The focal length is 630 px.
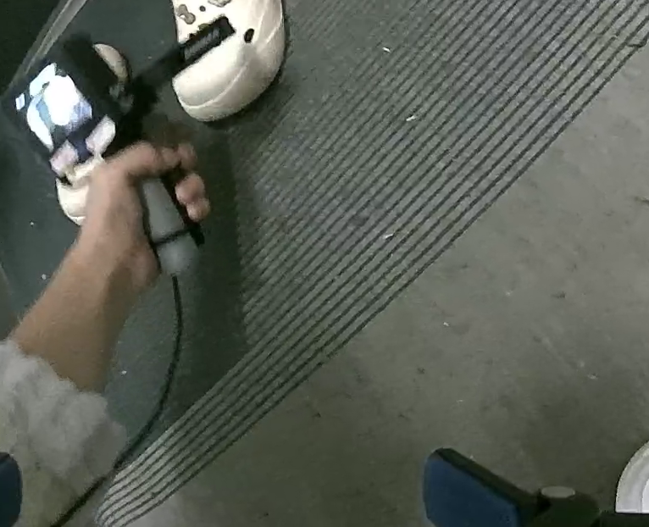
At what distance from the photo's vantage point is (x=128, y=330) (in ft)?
2.033

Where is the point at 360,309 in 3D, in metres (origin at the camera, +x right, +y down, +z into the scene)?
(0.027, 0.034, 0.475)

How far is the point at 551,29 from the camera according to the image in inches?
16.50

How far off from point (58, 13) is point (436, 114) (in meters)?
0.674

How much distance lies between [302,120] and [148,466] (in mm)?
354

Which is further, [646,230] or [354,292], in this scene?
[354,292]

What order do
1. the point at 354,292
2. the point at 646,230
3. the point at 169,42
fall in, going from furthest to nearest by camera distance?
1. the point at 169,42
2. the point at 354,292
3. the point at 646,230

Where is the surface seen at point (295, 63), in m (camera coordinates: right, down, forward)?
(-0.023, -0.181, 0.553)

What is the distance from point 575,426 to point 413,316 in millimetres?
141

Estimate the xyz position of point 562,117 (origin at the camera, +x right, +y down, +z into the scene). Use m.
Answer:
(0.166, -0.102, 0.408)

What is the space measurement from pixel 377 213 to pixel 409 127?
0.072 m

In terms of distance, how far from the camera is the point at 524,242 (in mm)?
411

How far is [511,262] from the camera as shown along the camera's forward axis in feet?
1.361

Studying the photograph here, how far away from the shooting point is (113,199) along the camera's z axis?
0.405m

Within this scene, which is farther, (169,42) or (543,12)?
(169,42)

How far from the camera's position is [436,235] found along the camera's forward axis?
1.478ft

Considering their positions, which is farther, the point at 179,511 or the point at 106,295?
the point at 179,511

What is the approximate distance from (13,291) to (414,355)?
586mm

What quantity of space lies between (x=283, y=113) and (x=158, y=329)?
0.779 feet

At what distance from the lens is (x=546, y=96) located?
0.417 m

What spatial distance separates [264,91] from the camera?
559mm

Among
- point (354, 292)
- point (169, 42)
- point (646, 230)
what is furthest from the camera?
point (169, 42)

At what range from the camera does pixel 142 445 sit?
1.893 feet
